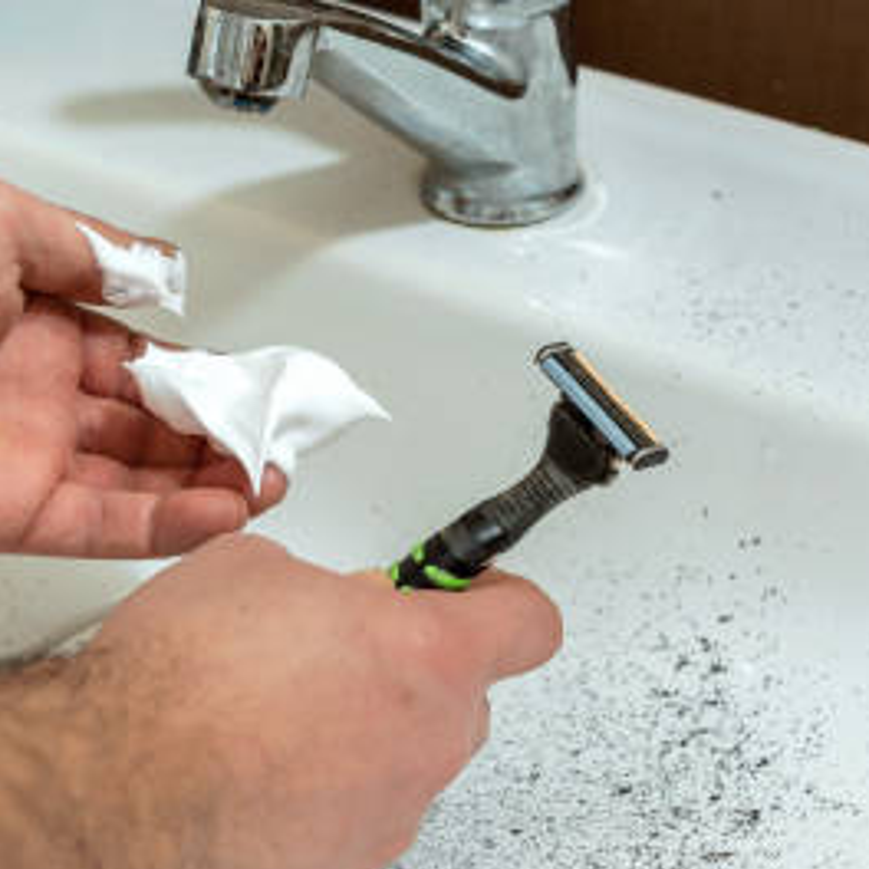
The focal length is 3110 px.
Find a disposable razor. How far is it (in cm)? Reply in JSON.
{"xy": [548, 485], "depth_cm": 76.5}
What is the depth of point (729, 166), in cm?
88.3
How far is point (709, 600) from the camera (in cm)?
84.1
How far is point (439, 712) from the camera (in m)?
0.73
